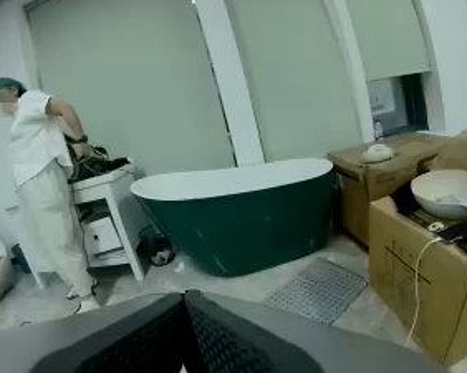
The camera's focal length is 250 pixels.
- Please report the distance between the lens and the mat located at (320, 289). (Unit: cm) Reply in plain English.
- 127 cm.
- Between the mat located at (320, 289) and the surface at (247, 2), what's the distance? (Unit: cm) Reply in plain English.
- ~205 cm
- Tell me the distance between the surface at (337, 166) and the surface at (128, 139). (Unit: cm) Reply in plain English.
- It's about 163 cm.
